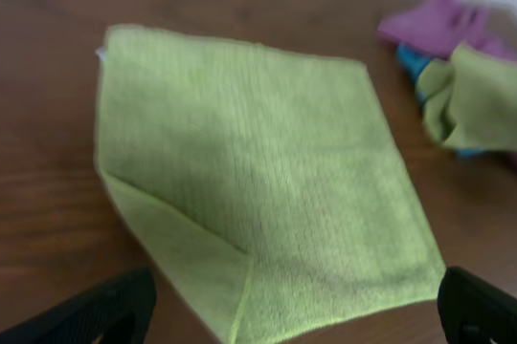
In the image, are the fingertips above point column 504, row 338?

yes

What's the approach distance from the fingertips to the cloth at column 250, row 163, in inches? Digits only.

7.5

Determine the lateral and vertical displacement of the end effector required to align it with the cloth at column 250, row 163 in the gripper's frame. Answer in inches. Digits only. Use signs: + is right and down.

[-1.6, 1.8]

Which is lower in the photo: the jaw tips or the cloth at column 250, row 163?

the jaw tips

